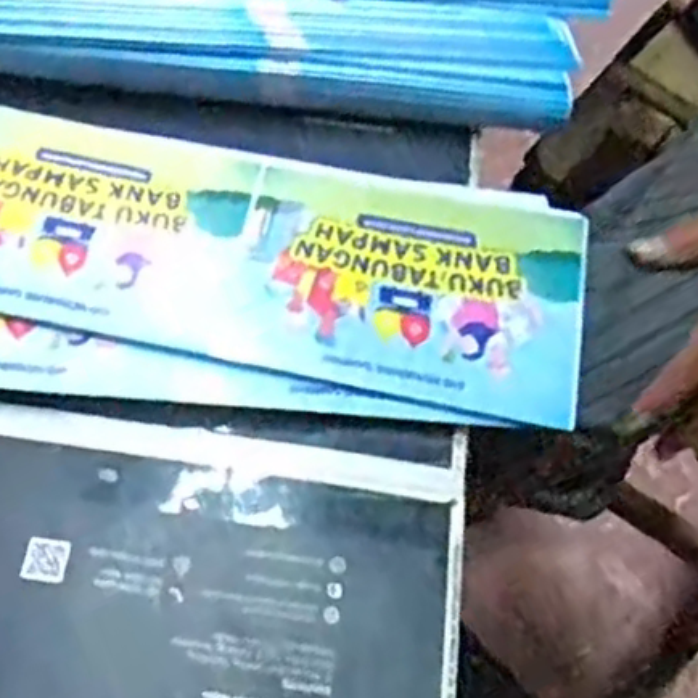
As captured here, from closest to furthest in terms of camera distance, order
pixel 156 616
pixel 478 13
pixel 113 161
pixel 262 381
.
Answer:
1. pixel 156 616
2. pixel 262 381
3. pixel 113 161
4. pixel 478 13

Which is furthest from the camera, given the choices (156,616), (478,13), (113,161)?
(478,13)

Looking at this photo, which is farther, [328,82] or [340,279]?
[328,82]

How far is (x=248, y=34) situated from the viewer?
1.612 feet

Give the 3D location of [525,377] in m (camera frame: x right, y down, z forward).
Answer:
(0.074, 0.012, 0.428)

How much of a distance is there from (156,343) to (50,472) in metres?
0.07

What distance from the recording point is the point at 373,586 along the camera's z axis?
393 millimetres

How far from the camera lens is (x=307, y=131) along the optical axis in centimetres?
51.1

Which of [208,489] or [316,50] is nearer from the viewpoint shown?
[208,489]

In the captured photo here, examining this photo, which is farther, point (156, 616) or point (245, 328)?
point (245, 328)

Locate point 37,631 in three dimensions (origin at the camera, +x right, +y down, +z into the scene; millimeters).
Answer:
(-117, 106, 373)

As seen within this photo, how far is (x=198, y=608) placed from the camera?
0.38 m

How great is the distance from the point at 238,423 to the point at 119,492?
0.06 metres

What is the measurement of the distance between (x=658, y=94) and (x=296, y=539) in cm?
49.2

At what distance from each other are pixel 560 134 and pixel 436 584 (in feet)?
1.52

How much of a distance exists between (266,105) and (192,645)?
26.9 cm

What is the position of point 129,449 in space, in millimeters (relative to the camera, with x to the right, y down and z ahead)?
(-90, 41, 405)

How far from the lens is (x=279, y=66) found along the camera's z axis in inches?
19.37

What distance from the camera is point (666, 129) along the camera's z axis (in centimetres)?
72.4

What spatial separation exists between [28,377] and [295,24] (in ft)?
0.72

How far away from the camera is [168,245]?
1.459 ft

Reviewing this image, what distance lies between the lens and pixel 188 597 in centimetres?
38.5

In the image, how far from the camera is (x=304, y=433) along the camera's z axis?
420 millimetres
